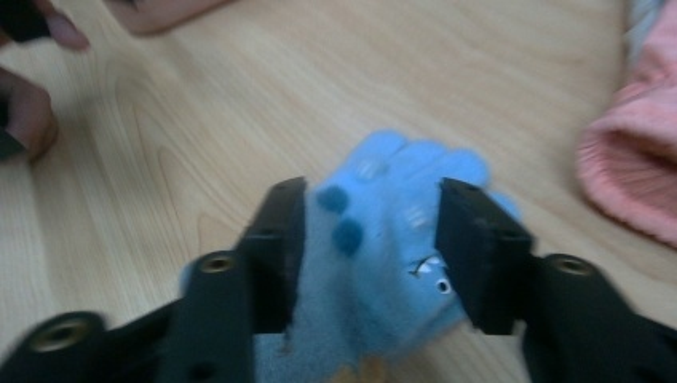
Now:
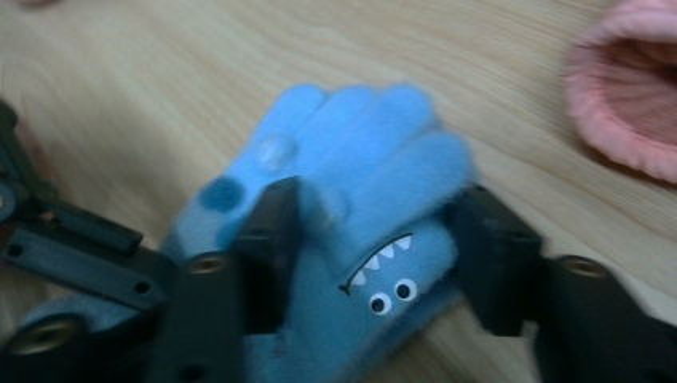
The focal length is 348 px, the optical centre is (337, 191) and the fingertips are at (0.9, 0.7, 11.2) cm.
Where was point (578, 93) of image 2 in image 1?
[585, 162]
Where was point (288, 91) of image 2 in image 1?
[375, 132]
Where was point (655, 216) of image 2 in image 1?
[637, 257]
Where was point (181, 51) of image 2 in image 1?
[269, 87]
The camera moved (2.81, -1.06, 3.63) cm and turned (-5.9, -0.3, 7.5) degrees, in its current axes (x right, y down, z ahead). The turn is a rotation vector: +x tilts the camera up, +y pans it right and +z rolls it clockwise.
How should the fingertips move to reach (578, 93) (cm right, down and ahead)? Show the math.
In image 1: (585, 162)
Lens distortion: small
Corrected for the turn = (585, 162) rotated by (5.9, 0.3, -7.5) degrees = (584, 92)
Parallax in x = 584 − 578 = 6 px, too small to triangulate
Depth ≈ 9.9 cm
Right of the camera = (x − centre x) × depth ÷ focal length = (578 − 337) × 9.9 ÷ 348 = 6.9 cm
Down from the camera = (y − centre y) × depth ÷ focal length = (93 − 191) × 9.9 ÷ 348 = -2.8 cm
Offset = (right, down, depth) − fingertips = (6.9, -2.8, 9.9) − (0.9, 0.7, 11.2) = (6.0, -3.5, -1.3) cm
Between the fingers? no
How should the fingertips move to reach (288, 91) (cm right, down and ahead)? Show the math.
In image 1: (375, 132)
Lens distortion: small
Corrected for the turn = (375, 132) rotated by (5.9, 0.3, -7.5) degrees = (367, 90)
Parallax in x = 367 − 288 = 79 px
Pixels from centre = 367 − 337 = 30 px
Depth = (focal length × move right − pixels from centre × move ahead) ÷ parallax = (348 × 2.81 − 30 × 3.63) ÷ 79 = (977.88 − 108.9) ÷ 79 = 868.98 ÷ 79 = 11.0 cm
Right of the camera = (x − centre x) × depth ÷ focal length = (288 − 337) × 11.0 ÷ 348 = -1.5 cm
Down from the camera = (y − centre y) × depth ÷ focal length = (91 − 191) × 11.0 ÷ 348 = -3.2 cm
Offset = (right, down, depth) − fingertips = (-1.5, -3.2, 11.0) − (0.9, 0.7, 11.2) = (-2.4, -3.9, -0.2) cm
Between the fingers? no
